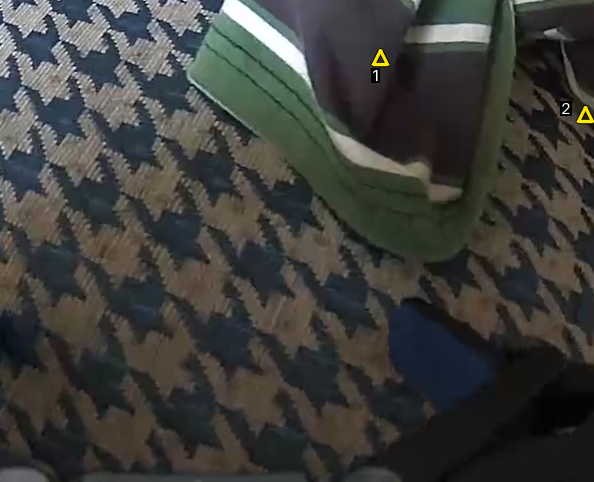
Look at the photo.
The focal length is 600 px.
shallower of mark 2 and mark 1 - mark 1
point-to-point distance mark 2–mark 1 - 4.1 inches
